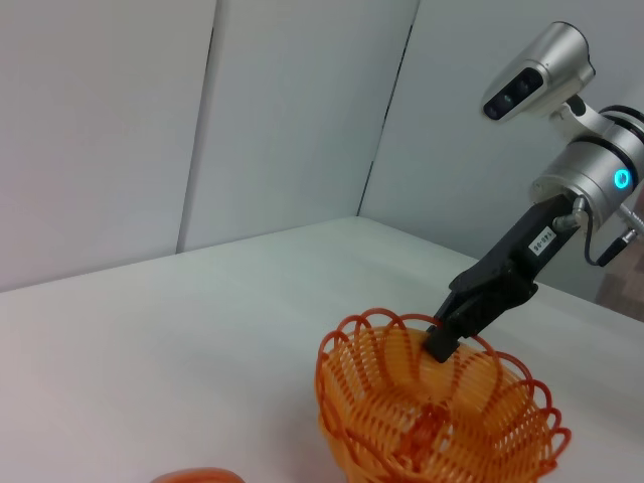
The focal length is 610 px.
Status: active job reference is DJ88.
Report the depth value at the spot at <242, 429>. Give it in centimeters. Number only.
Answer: 37.4
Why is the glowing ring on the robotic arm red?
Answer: The glowing ring is blue, not red.
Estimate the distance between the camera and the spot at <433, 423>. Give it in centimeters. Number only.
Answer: 38.6
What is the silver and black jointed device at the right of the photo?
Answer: A robotic arm.
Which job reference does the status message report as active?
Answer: The active job reference is DJ88.
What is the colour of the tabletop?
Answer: White.
